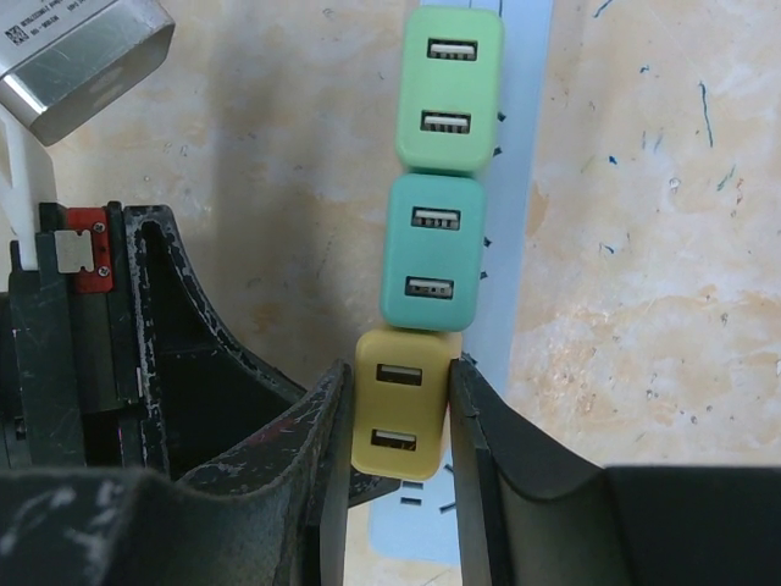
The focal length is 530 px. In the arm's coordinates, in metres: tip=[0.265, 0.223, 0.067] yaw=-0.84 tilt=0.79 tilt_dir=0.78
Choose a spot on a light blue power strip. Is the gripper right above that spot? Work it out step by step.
Light blue power strip: at (413, 530)
Going straight down, the gripper lands at: (408, 369)
Error right in the image ≈ 0.000 m
Error up in the image ≈ -0.069 m
Image right, in the arm's axes = (cos(yaw), sin(yaw)) = (cos(-0.84), sin(-0.84)) = (0.667, -0.745)
Image up, in the arm's axes = (-sin(yaw), cos(yaw)) = (0.745, 0.667)
Move = error right * image right + error up * image up = 0.000 * (0.667, -0.745) + (-0.069) * (0.745, 0.667) = (-0.051, -0.046) m
New position = tip + move = (0.265, 0.223) + (-0.051, -0.046) = (0.214, 0.177) m
Distance to move = sqrt((-0.051)^2 + (-0.046)^2) = 0.069 m
Lined up (within 0.02 m)? 0.069 >= 0.02, so no
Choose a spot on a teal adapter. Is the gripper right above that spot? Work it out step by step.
Teal adapter: at (438, 204)
Going straight down, the gripper lands at: (408, 369)
Error right in the image ≈ 0.008 m
Error up in the image ≈ 0.045 m
Image right, in the arm's axes = (cos(yaw), sin(yaw)) = (cos(-0.84), sin(-0.84)) = (0.667, -0.745)
Image up, in the arm's axes = (-sin(yaw), cos(yaw)) = (0.745, 0.667)
Move = error right * image right + error up * image up = 0.008 * (0.667, -0.745) + 0.045 * (0.745, 0.667) = (0.039, 0.024) m
New position = tip + move = (0.265, 0.223) + (0.039, 0.024) = (0.304, 0.247) m
Distance to move = sqrt(0.039^2 + 0.024^2) = 0.046 m
Lined up (within 0.02 m)? 0.046 >= 0.02, so no
